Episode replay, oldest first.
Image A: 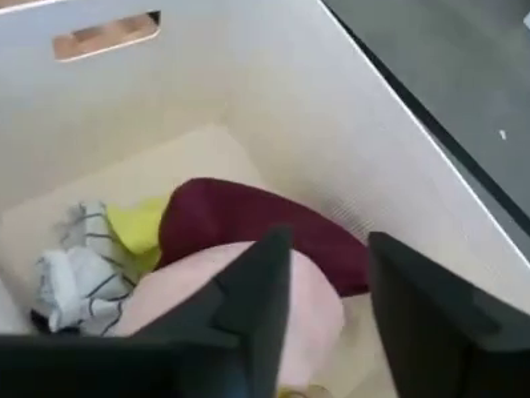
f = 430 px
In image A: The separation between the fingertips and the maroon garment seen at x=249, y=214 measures 22.0cm.
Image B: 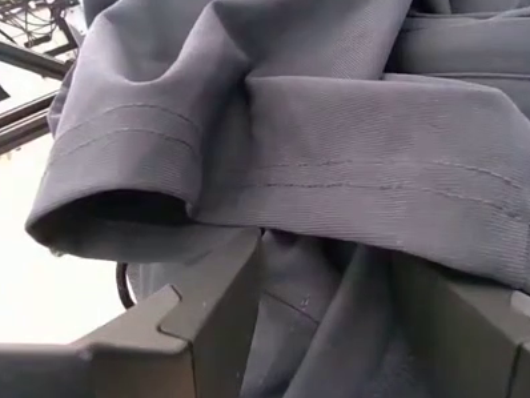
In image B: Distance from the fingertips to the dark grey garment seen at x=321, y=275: 1.1cm.
